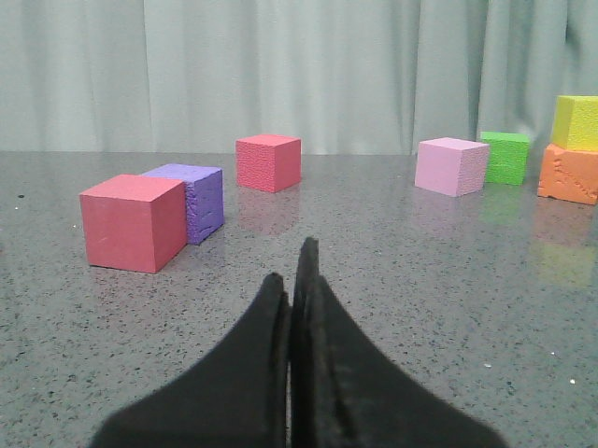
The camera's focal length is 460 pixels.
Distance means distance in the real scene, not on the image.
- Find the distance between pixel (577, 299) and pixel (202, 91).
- about 24.1 in
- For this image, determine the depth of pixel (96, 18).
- about 28.3 in
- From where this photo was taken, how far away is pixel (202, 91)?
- about 29.8 in
